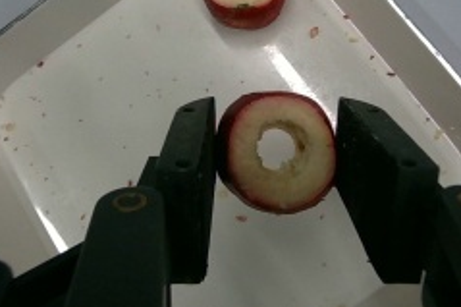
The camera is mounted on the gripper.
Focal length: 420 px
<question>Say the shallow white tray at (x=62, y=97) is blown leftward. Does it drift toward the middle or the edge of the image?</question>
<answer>the edge</answer>
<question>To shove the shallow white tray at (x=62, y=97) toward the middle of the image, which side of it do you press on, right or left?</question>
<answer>left</answer>
